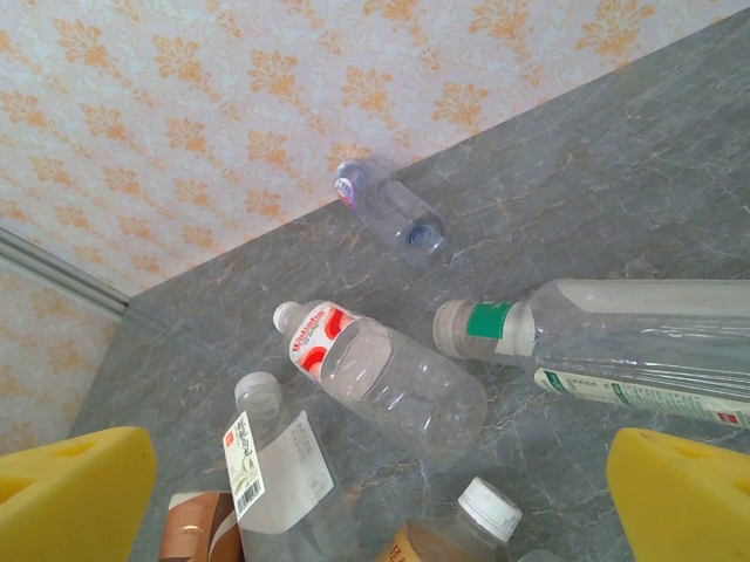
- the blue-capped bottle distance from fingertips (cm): 32.8
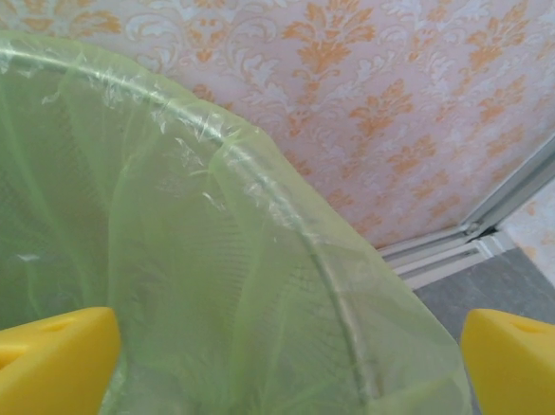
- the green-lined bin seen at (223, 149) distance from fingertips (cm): 6.8
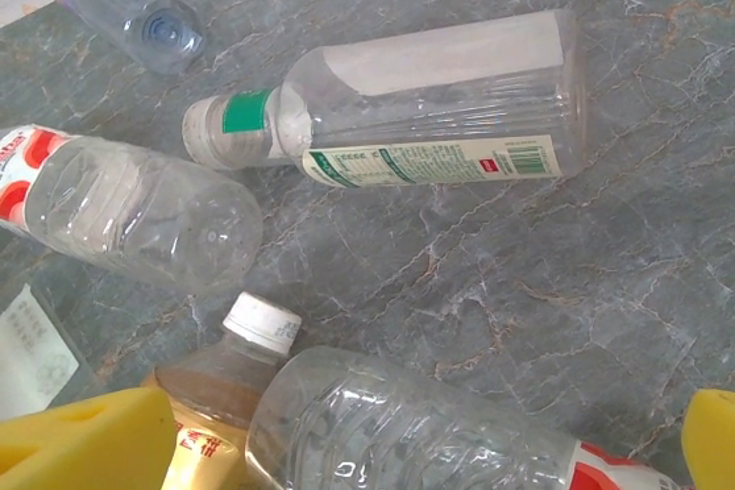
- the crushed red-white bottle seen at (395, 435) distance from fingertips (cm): 8.6
